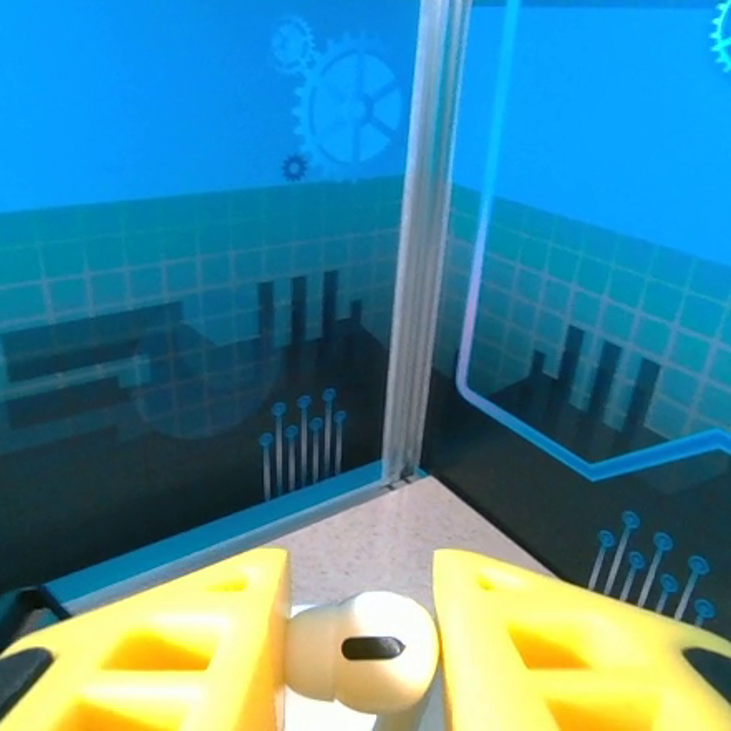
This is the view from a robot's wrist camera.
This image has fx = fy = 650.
<question>Find: distance between gripper tips and the earbud.</question>
<answer>Approximately 0.4 in</answer>
